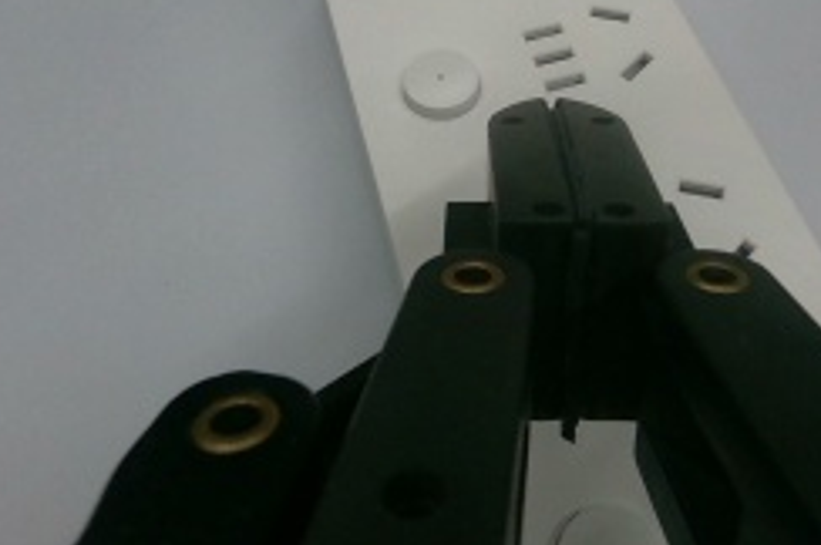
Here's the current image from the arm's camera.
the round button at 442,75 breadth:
15 millimetres
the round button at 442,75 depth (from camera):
139 millimetres
